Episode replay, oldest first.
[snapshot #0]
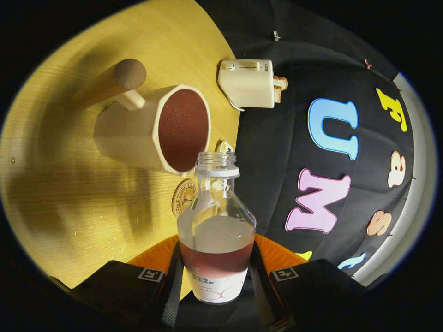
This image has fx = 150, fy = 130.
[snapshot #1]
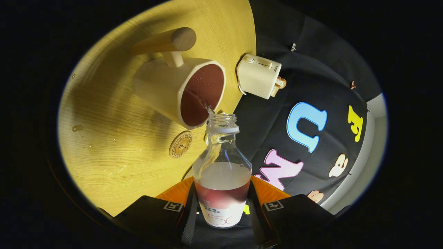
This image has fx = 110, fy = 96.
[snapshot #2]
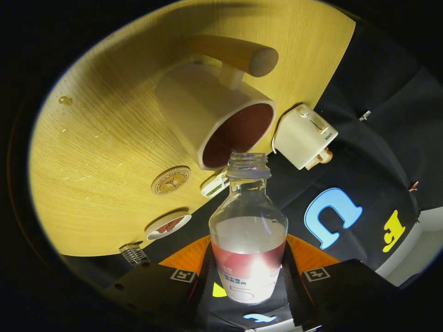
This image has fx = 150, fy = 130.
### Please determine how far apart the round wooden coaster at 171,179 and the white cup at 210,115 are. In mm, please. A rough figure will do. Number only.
232

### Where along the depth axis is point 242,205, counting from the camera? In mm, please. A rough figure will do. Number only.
98

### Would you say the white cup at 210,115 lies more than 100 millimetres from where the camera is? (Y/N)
N

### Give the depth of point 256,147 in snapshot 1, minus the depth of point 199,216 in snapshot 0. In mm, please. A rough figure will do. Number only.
569

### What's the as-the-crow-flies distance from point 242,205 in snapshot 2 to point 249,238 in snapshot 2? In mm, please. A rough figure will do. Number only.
26

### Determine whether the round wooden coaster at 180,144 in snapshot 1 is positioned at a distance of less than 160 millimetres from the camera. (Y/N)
N

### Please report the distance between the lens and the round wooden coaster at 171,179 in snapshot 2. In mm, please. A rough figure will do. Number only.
285

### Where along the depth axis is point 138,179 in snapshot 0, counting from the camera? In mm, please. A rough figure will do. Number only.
190

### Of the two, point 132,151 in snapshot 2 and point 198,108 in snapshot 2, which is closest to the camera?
point 198,108 in snapshot 2

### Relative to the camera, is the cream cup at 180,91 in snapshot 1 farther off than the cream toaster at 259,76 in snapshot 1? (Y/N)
N

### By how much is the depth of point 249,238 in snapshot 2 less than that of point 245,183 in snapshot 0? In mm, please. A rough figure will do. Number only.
608

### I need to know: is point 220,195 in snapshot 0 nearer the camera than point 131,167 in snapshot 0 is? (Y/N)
Y

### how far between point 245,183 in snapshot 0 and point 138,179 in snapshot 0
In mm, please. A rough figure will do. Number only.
559

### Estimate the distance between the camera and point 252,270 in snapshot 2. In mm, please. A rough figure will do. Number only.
84

